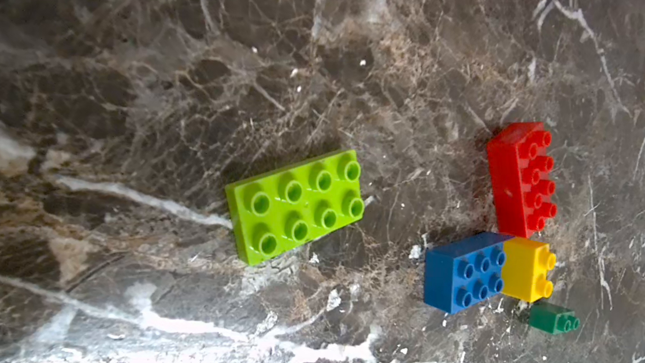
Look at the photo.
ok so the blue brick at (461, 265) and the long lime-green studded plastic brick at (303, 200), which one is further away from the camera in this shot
The blue brick
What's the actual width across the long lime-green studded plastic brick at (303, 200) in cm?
3.1 cm
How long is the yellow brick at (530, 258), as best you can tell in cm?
3.4 cm
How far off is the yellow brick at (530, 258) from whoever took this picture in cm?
23.0 cm
